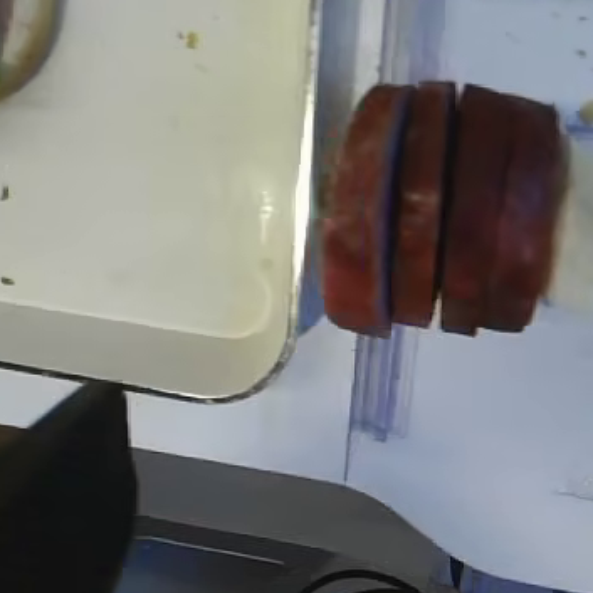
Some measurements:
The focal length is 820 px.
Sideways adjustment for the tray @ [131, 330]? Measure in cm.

7.7 centimeters left

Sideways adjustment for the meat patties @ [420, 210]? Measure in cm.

1.2 centimeters right

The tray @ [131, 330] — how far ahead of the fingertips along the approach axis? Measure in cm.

about 14.0 centimeters

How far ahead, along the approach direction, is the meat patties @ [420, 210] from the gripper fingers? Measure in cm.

about 7.2 centimeters

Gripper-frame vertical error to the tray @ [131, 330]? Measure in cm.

5.9 centimeters down

